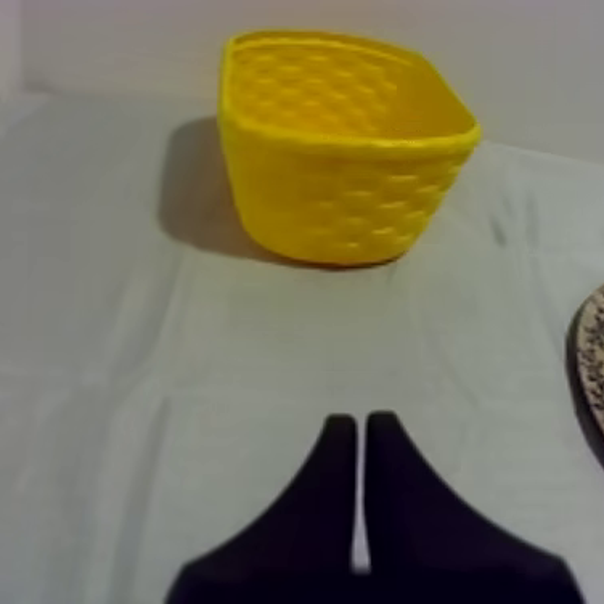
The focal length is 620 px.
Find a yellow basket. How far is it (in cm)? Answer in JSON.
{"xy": [365, 185], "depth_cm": 41.3}
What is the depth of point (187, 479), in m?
0.31
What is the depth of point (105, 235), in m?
0.46
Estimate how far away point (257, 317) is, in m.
0.42
